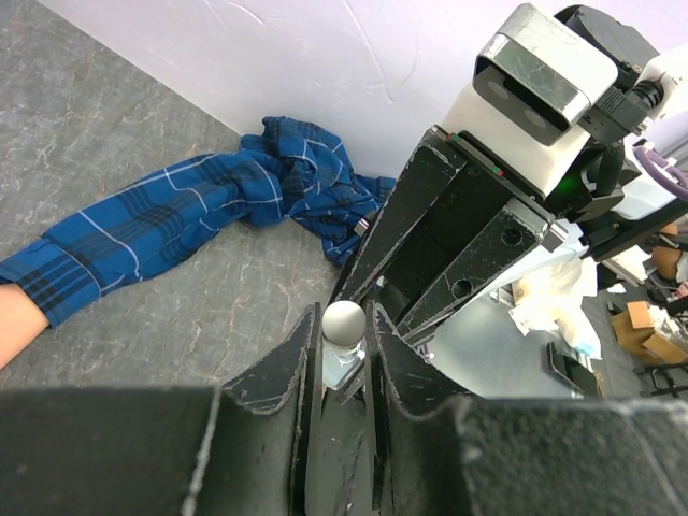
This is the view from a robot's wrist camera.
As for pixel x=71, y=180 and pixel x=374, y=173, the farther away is pixel x=374, y=173.
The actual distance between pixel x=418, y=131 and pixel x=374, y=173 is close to 0.12 m.
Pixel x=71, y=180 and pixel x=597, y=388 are 1.02 m apart.
